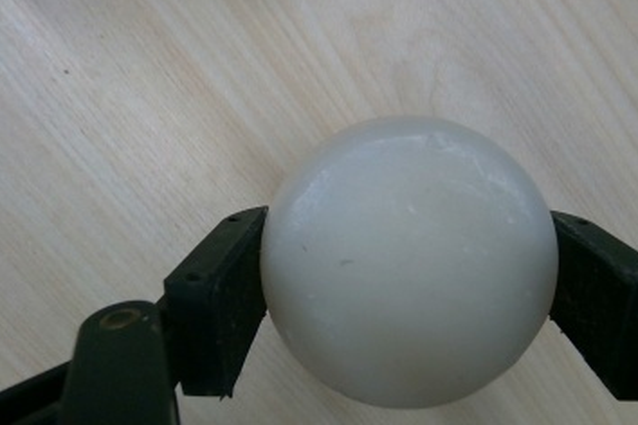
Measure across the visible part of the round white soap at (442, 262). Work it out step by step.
Real span ≈ 6.2 cm
Edge pixels: (262, 262), (555, 262)
Span in the image = 555 − 262 = 293 px
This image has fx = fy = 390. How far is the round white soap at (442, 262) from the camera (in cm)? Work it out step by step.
Depth = focal length × real span / span in the image = 390 × 6.2 / 293 = 8.3 cm
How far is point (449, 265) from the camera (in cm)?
7.7
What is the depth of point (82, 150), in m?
0.13
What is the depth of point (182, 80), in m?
0.13
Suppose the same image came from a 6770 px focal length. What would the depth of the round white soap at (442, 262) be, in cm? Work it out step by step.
Depth = focal length × real span / span in the image = 6770 × 6.2 / 293 = 143.3 cm
